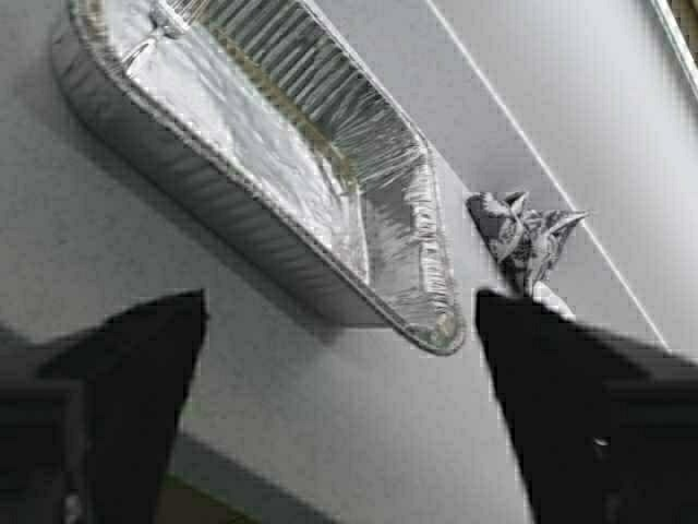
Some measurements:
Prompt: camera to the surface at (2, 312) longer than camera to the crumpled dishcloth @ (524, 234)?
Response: no

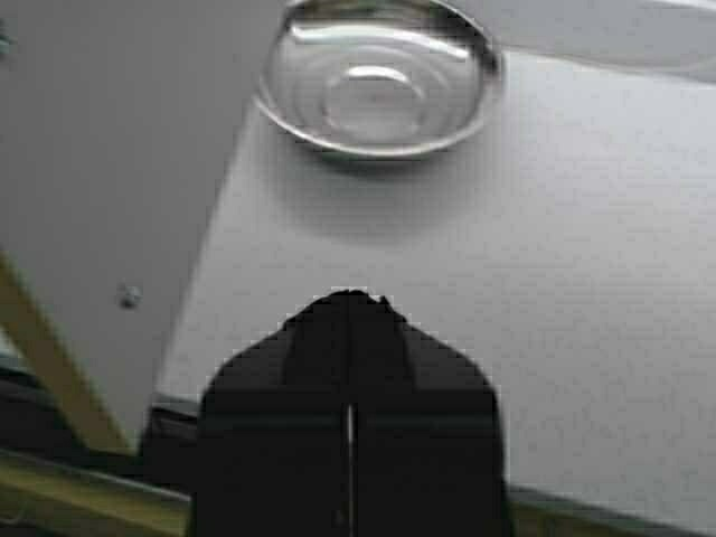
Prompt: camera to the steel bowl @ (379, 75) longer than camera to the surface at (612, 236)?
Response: yes

